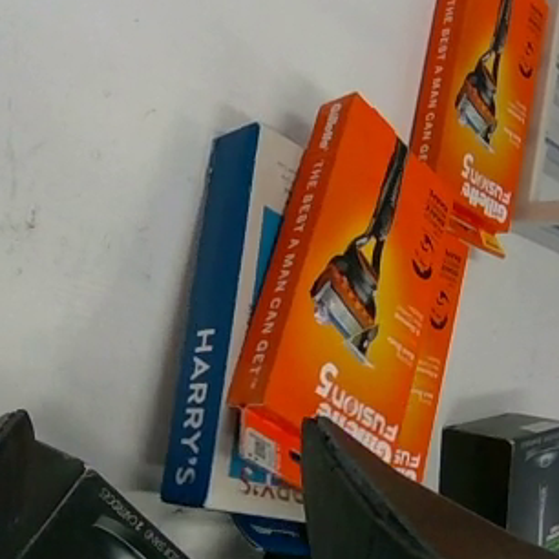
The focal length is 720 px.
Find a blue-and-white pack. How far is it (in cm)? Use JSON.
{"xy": [253, 161], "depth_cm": 34.4}
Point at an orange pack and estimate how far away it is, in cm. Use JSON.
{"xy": [340, 309], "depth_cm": 34.7}
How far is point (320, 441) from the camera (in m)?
0.131
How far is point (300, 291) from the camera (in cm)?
32.9
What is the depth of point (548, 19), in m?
0.522
